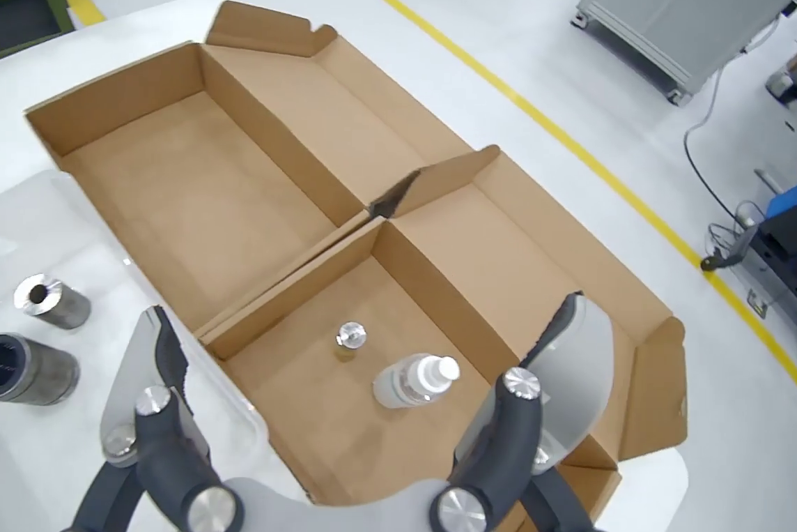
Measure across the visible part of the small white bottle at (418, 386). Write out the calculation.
Physical size: about 3.8 cm
Opposite edges: (406, 357), (425, 404)
Size in pixels = sqrt((425 - 406)^2 + (404 - 357)^2) = 51 px
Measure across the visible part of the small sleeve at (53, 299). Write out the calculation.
Physical size: about 3.8 cm
Opposite edges: (44, 321), (61, 281)
Size in pixels = sqrt((61 - 44)^2 + (321 - 281)^2) = 43 px
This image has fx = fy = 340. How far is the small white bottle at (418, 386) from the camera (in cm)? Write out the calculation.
Depth = focal length * physical size / size in pixels = 340 * 3.8 / 51 = 25.3 cm
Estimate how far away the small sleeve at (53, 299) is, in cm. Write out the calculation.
Depth = focal length * physical size / size in pixels = 340 * 3.8 / 43 = 30.0 cm
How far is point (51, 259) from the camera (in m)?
0.333
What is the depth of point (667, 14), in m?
1.503
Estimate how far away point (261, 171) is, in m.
0.417
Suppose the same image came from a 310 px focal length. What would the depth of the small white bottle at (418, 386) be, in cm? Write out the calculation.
Depth = focal length * physical size / size in pixels = 310 * 3.8 / 51 = 23.1 cm
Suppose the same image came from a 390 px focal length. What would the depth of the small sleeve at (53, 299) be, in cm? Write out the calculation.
Depth = focal length * physical size / size in pixels = 390 * 3.8 / 43 = 34.5 cm
